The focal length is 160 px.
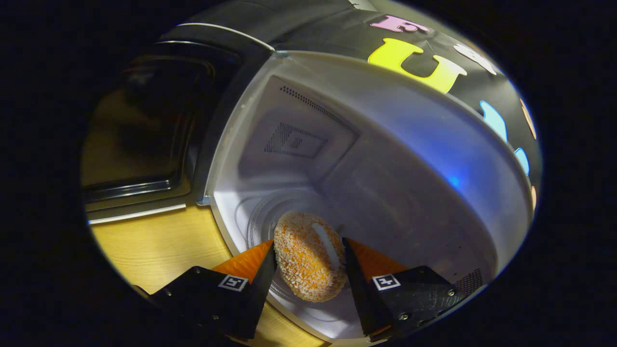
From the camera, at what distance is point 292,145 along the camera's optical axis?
223 millimetres

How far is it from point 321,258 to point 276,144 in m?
0.162

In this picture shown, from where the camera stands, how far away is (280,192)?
0.235 metres

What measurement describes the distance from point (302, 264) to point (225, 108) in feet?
0.542

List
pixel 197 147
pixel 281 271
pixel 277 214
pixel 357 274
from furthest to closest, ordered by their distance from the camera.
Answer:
1. pixel 277 214
2. pixel 197 147
3. pixel 281 271
4. pixel 357 274

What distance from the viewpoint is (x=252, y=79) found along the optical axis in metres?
0.107

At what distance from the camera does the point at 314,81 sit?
7.4 centimetres

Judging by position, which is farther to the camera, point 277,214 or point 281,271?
point 277,214

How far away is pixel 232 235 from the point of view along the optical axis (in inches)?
5.83

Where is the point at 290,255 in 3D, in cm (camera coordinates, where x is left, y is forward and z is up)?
(1.4, 10.3, -6.7)

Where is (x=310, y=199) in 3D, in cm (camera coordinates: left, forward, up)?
(-0.2, 26.9, -4.4)

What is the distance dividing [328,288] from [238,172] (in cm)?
17.3

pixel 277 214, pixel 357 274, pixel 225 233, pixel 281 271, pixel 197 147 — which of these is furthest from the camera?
pixel 277 214

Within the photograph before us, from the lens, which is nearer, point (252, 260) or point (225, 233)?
point (252, 260)

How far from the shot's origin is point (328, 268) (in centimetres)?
9.7

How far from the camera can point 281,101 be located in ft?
0.461

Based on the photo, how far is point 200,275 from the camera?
0.179ft

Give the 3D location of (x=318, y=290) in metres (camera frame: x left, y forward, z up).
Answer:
(-0.007, 0.085, -0.095)

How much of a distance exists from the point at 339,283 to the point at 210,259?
15.1cm

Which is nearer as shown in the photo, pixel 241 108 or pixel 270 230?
pixel 241 108

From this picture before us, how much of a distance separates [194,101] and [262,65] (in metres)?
0.070

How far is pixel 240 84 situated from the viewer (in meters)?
0.105

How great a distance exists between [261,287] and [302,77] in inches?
6.08
